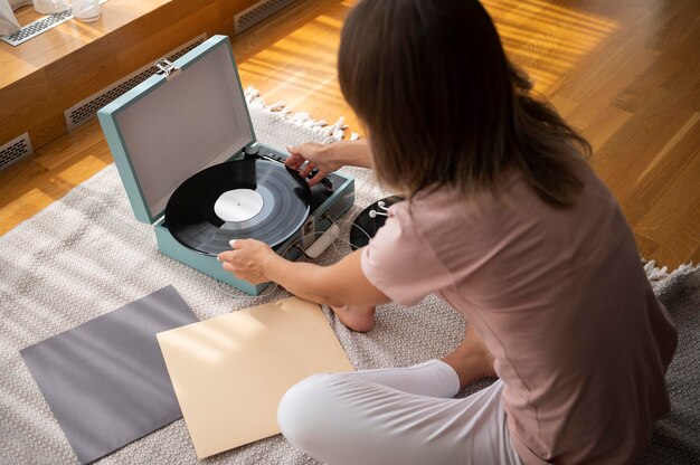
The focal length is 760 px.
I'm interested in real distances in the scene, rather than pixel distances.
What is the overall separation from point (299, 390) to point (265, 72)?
131 cm

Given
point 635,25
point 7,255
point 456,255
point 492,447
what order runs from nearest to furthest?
point 456,255 < point 492,447 < point 7,255 < point 635,25

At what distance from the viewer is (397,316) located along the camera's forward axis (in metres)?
1.60

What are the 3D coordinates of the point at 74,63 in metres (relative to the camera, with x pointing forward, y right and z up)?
(2.04, -0.74, 0.45)

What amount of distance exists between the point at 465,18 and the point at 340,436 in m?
0.66

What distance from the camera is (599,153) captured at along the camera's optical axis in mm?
2006

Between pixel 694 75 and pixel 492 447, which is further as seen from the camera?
pixel 694 75

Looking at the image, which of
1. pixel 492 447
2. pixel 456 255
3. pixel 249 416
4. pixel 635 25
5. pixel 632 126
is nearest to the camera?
pixel 456 255

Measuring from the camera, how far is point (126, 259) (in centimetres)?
173

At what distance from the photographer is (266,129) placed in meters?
2.08

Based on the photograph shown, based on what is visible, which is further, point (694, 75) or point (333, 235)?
point (694, 75)

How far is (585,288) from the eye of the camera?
917mm

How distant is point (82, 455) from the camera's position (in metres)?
1.36

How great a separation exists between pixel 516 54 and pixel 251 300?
50.2 inches

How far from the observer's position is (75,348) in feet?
5.06

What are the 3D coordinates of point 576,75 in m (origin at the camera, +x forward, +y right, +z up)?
(2.29, 0.68, 0.47)

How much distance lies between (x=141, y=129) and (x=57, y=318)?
44 centimetres

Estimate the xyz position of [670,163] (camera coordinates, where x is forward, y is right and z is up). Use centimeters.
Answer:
(197, 83, 18)

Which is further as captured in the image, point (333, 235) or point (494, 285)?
point (333, 235)

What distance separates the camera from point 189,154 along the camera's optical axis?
5.61ft

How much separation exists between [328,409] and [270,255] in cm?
32

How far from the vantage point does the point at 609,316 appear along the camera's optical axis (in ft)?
3.12
